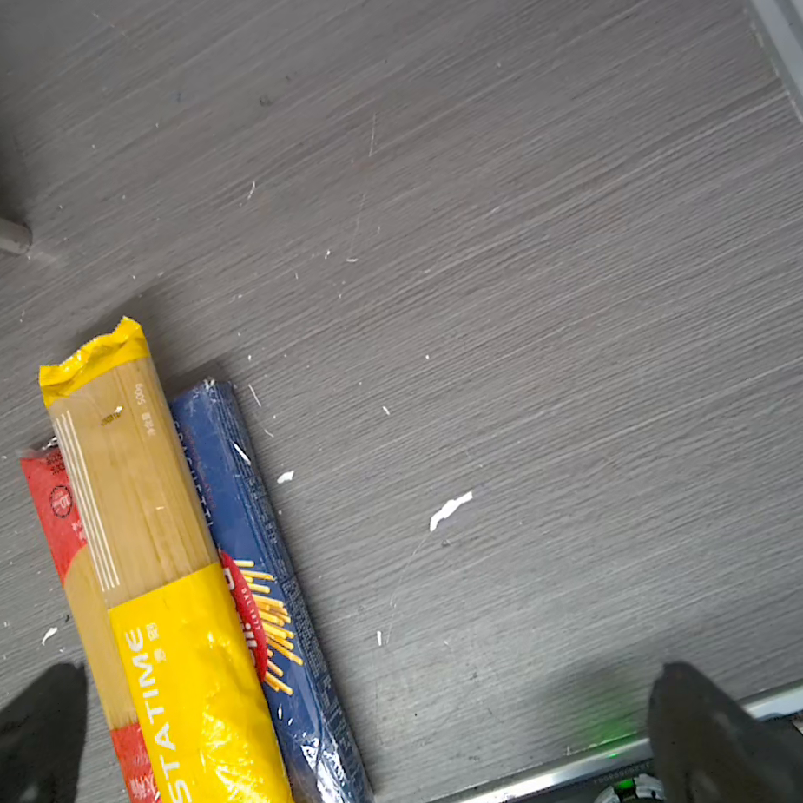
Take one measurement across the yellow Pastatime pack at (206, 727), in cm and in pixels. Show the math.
Physical size ≈ 7.7 cm
Opposite edges: (146, 747), (266, 708)
Size in the image = sqrt((266 - 146)^2 + (747 - 708)^2) = 126 px
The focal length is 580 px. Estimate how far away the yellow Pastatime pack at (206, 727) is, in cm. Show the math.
Depth = focal length * physical size / size in the image = 580 * 7.7 / 126 = 35.4 cm
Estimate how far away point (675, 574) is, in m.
0.349
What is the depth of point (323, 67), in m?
0.418
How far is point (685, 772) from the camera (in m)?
0.086
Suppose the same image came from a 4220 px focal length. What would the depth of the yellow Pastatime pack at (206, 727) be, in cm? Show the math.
Depth = focal length * physical size / size in the image = 4220 * 7.7 / 126 = 257.9 cm
